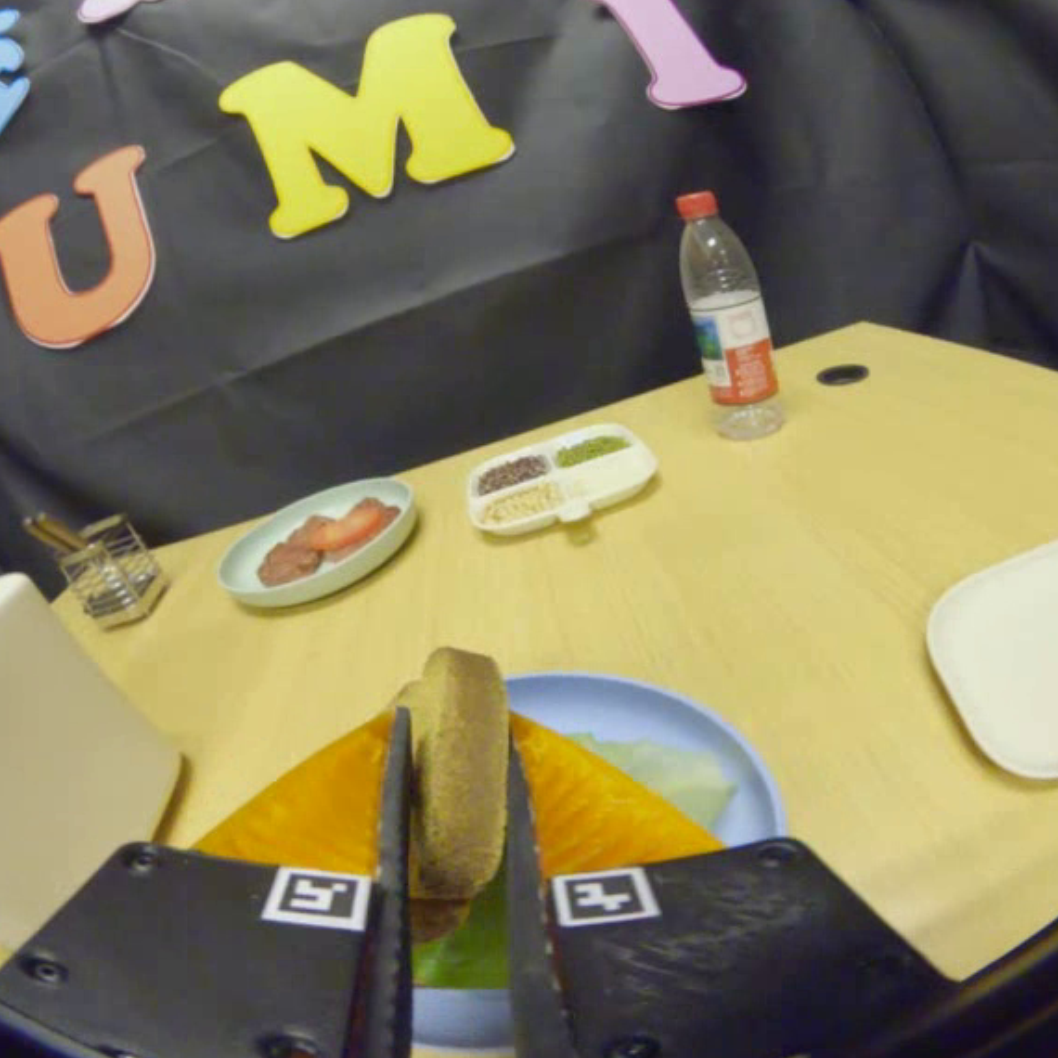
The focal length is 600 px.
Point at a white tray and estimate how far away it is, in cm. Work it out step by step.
Location: (607, 479)
Opposite edges: (468, 511), (651, 450)
Size in the image = sqrt((651 - 468)^2 + (511 - 450)^2) = 193 px
Real size ≈ 16.7 cm
Depth = focal length * real size / size in the image = 600 * 16.7 / 193 = 51.9 cm
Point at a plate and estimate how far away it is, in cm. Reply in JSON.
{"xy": [236, 572], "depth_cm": 52.5}
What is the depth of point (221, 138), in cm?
68.1
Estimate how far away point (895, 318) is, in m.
0.75
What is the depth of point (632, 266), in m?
0.74
